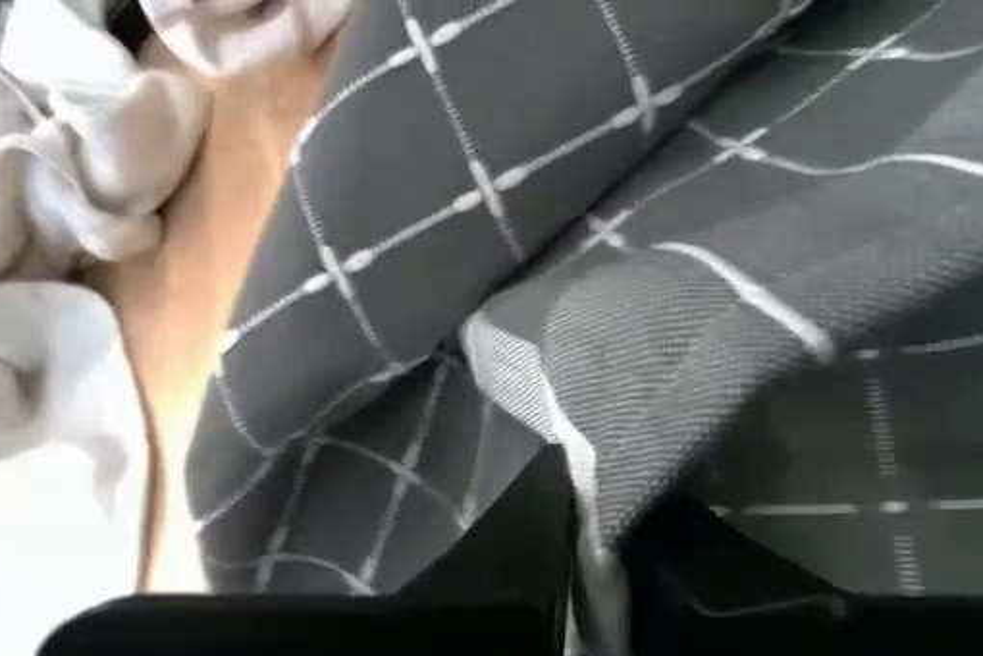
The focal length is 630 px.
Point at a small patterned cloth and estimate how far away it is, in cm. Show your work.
Location: (226, 35)
Edges: (160, 37), (326, 37)
Span in the image = 326 - 160 = 166 px
Actual span ≈ 6.7 cm
Distance from the camera = focal length · actual span / span in the image = 630 · 6.7 / 166 = 25.4 cm
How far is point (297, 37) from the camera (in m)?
0.267
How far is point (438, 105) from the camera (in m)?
0.138
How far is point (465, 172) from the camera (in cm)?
14.3
